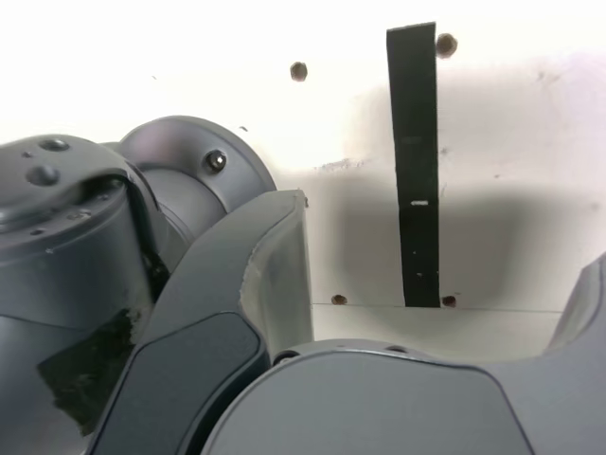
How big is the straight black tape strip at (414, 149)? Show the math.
Physical span ≈ 14.9 cm
Edge pixels: (410, 25), (420, 307)
Apparent span = √((420 − 410)² + (307 − 25)²) = 282 px
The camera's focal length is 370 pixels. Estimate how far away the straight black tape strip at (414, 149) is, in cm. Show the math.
Distance from the camera = focal length × physical span ÷ apparent span = 370 × 14.9 ÷ 282 = 19.5 cm
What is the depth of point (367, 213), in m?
0.200
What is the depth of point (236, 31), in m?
0.171
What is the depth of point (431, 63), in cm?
15.8
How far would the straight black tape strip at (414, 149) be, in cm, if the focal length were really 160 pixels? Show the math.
Distance from the camera = focal length × physical span ÷ apparent span = 160 × 14.9 ÷ 282 = 8.5 cm
